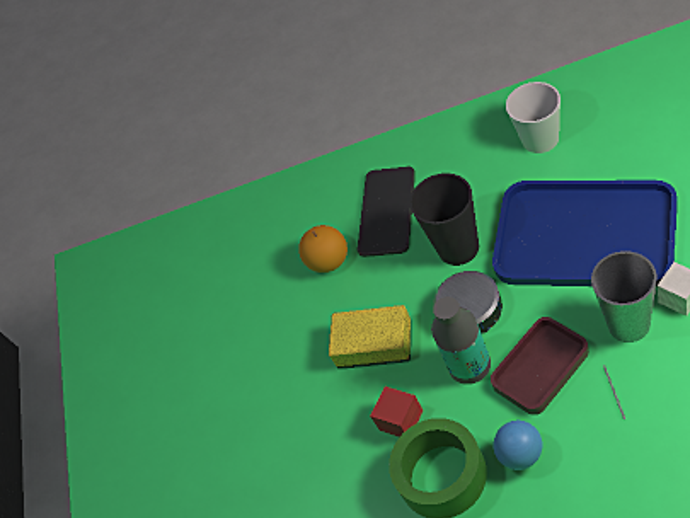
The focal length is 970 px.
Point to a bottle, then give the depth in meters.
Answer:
[460, 341], 1.109 meters

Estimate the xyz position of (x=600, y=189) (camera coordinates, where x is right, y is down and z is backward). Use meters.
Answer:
(0.348, -0.095, -1.289)

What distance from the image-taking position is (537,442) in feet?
3.507

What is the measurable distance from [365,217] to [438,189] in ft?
0.498

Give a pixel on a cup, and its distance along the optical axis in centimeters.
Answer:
[440,207], 128.6 centimeters

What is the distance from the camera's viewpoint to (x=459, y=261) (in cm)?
128.5

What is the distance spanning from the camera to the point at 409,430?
112.2cm

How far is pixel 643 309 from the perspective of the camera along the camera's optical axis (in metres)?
1.080

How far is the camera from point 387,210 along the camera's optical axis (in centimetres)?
137.6

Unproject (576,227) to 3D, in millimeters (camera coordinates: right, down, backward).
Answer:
(309, -43, -1267)

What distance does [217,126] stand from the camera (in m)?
2.531

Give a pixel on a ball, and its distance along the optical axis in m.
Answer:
(518, 445), 1.061 m

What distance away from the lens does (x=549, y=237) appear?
127.1 centimetres

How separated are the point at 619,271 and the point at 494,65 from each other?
1338 millimetres

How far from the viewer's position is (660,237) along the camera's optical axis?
3.995 feet

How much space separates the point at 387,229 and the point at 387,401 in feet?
0.949

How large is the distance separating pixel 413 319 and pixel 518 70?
48.93 inches
